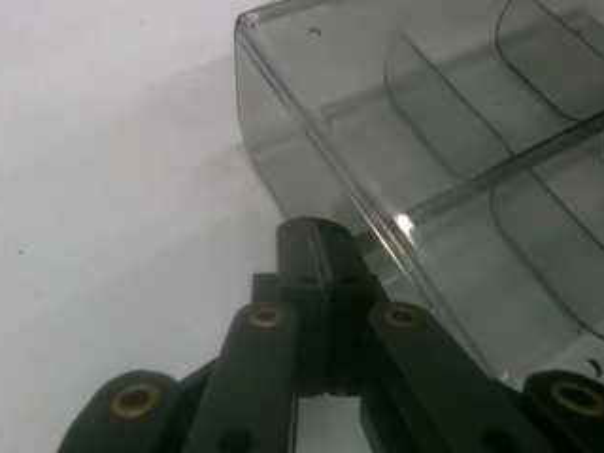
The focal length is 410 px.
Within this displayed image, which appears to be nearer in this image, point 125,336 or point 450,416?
point 450,416

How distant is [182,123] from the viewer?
0.15 meters

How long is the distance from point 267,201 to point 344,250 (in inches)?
2.10

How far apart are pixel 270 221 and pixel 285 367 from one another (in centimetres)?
7.7

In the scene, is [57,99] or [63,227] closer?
[63,227]

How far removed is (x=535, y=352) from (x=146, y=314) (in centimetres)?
10.8

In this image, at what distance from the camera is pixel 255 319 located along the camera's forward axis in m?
0.07

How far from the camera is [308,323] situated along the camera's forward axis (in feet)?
0.26

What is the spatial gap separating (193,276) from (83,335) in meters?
0.04

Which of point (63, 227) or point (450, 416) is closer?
point (450, 416)

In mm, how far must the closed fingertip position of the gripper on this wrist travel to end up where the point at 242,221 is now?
29

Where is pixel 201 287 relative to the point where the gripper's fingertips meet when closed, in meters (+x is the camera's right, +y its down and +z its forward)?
(-0.031, 0.011, 0.008)

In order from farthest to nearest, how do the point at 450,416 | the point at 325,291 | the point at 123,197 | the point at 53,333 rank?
the point at 123,197 → the point at 53,333 → the point at 325,291 → the point at 450,416

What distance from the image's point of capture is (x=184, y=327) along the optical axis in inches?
4.57

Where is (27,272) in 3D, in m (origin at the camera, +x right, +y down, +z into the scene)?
(-0.082, 0.014, 0.116)

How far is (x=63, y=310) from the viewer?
0.371 feet

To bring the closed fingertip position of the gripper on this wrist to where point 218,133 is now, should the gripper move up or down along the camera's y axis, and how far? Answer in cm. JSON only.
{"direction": "up", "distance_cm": 4.1}

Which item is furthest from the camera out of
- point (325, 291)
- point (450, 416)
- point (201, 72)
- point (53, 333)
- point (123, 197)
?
point (201, 72)

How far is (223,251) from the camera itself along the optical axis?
5.02 inches

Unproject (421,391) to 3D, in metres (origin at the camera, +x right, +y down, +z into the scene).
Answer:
(0.016, 0.022, 0.056)

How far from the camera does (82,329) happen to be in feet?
0.37

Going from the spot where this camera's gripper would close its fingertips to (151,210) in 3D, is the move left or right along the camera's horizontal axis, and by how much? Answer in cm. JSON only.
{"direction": "left", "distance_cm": 4.9}

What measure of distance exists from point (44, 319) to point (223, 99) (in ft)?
0.32

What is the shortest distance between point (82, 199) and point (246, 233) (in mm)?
55

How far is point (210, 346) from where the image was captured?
0.12 meters

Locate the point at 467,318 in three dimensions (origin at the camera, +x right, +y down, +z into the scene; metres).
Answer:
(0.046, 0.025, 0.118)

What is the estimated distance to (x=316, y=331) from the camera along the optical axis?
0.08m
